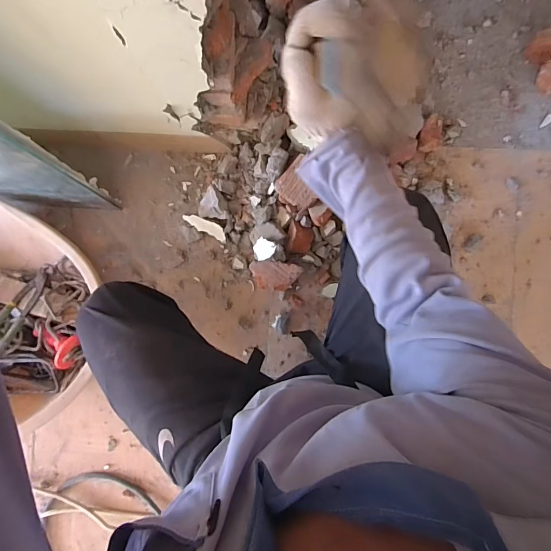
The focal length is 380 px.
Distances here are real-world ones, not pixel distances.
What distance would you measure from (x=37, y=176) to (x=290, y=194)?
1.402 ft

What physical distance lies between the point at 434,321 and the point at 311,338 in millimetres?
258

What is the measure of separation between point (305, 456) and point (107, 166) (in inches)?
29.56

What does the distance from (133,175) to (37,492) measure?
0.71 m

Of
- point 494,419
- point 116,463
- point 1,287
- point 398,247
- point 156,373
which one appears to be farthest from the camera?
point 116,463

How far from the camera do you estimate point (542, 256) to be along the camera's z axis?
765 millimetres

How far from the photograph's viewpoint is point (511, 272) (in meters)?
0.77

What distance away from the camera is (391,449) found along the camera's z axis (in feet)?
0.76

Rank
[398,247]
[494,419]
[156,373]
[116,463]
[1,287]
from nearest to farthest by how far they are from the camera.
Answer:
[494,419] < [398,247] < [156,373] < [1,287] < [116,463]

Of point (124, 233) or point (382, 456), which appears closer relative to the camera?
point (382, 456)

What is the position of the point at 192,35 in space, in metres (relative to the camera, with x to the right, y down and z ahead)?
(-0.086, -0.248, 0.389)

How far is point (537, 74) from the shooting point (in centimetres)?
73.7

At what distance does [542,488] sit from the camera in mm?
183

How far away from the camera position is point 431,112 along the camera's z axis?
0.76 meters

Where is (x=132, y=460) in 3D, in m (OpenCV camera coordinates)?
(-0.307, 0.398, 0.807)

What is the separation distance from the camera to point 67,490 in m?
0.80

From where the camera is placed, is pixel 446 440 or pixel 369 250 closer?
pixel 446 440

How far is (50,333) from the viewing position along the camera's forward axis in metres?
0.73

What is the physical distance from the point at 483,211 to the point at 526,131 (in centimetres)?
18.5

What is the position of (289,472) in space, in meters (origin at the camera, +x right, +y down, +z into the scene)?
(0.009, 0.134, 0.256)

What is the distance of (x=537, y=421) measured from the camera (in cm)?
21.7

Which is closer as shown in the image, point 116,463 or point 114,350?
point 114,350

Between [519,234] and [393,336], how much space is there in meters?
0.56
